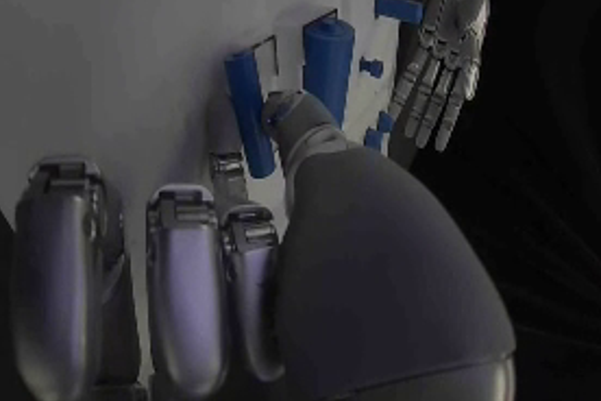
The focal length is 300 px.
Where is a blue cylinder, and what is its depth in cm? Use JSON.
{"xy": [327, 44], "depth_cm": 16.0}
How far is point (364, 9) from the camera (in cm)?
26.9
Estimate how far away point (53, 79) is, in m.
0.08
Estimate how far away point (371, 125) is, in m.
0.34
